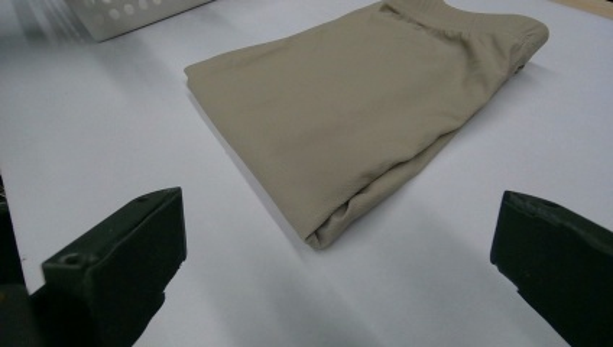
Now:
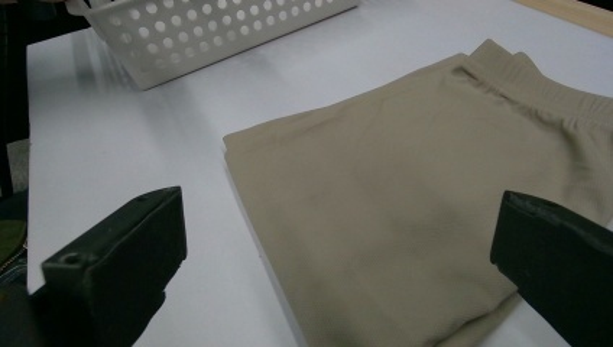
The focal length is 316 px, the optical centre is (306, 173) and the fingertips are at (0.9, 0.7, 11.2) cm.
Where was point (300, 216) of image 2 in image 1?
[258, 115]
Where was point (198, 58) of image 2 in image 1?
[152, 11]
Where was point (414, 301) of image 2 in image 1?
[353, 158]
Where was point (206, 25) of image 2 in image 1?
out of view
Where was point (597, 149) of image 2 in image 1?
[484, 48]
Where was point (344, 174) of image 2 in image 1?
[293, 84]
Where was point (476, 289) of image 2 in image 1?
[399, 146]
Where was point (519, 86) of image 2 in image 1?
[430, 14]
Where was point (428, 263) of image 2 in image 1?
[363, 134]
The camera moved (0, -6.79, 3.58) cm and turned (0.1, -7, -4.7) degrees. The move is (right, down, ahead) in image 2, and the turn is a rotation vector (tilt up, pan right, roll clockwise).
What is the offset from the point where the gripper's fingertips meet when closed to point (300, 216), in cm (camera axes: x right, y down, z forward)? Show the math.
Match in image 1: (258, 115)
Lens distortion: small
Corrected for the turn = (258, 115) rotated by (-0.1, 7, 4.7) degrees = (302, 114)
Shift in y = 114 - 216 = -102 px
Pixels from centre = 114 - 173 = -59 px
Depth = (focal length · move down - pixels from centre · move ahead) / shift = (316 · (-6.79) - (-59) · 3.58) / (-102) = (-2145.64 - (-211.22)) / (-102) = -1934.42 / (-102) = 19.0 cm
Right of the camera = (x - centre x) · depth / focal length = (300 - 306) · 19.0 / 316 = -0.4 cm
Down from the camera = (y - centre y) · depth / focal length = (216 - 173) · 19.0 / 316 = 2.6 cm
Offset = (right, down, depth) - fingertips = (-0.4, 2.6, 19.0) - (0.9, 0.7, 11.2) = (-1.3, 1.9, 7.8) cm
Is that point where the fingertips would close? no
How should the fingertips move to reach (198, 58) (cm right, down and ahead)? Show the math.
Match in image 1: (152, 11)
Lens distortion: small
Corrected for the turn = (152, 11) rotated by (-0.1, 7, 4.7) degrees = (210, 9)
Shift in y = 9 - 58 = -49 px
Pixels from centre = 9 - 173 = -164 px
Depth = (focal length · move down - pixels from centre · move ahead) / shift = (316 · (-6.79) - (-164) · 3.58) / (-49) = (-2145.64 - (-587.12)) / (-49) = -1558.52 / (-49) = 31.8 cm
Right of the camera = (x - centre x) · depth / focal length = (198 - 306) · 31.8 / 316 = -10.9 cm
Down from the camera = (y - centre y) · depth / focal length = (58 - 173) · 31.8 / 316 = -11.6 cm
Offset = (right, down, depth) - fingertips = (-10.9, -11.6, 31.8) - (0.9, 0.7, 11.2) = (-11.8, -12.3, 20.6) cm
Is that point where the fingertips would close? no
